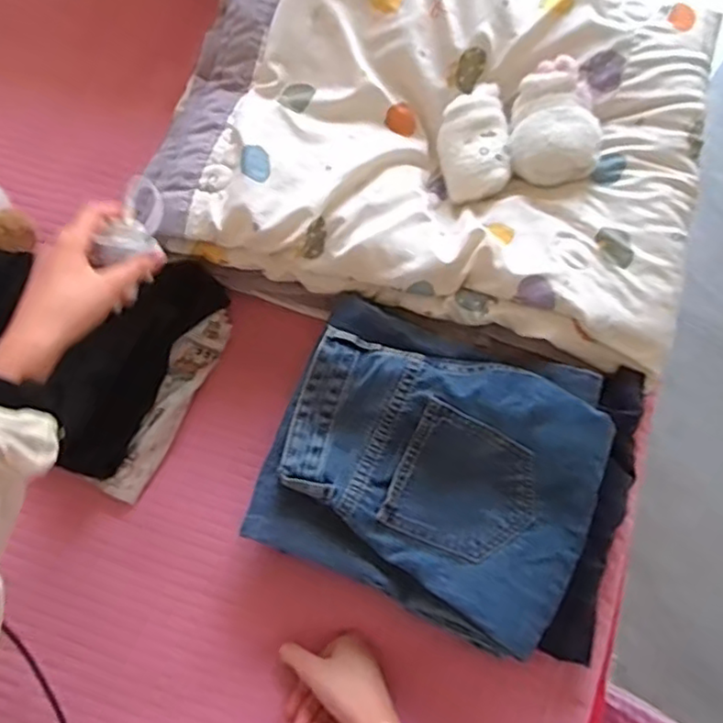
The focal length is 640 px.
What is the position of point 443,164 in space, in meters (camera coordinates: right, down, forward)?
(0.085, -0.203, 0.656)

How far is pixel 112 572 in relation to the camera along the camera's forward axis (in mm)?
613

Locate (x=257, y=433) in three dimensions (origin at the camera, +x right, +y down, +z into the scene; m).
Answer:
(-0.109, 0.075, 0.666)

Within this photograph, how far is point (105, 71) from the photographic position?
81.7 cm

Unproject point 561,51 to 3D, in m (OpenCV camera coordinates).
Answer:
(0.207, -0.320, 0.658)

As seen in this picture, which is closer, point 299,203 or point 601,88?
point 299,203

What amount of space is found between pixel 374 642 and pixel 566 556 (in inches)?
7.78

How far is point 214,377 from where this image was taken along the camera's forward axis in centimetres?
67.1

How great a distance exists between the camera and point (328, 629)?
607 millimetres

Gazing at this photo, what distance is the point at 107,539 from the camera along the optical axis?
0.620 m

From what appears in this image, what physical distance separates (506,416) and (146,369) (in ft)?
1.128

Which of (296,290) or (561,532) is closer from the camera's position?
(561,532)

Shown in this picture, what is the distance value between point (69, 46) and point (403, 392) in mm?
643

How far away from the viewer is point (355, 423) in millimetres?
591

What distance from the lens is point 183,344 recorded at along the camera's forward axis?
645mm

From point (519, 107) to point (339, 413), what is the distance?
1.186 feet

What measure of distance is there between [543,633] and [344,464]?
8.68 inches

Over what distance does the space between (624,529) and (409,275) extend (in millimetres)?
328

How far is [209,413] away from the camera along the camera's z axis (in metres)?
0.663

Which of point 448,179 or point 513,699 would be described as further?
point 448,179

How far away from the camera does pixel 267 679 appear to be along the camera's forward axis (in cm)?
60.0
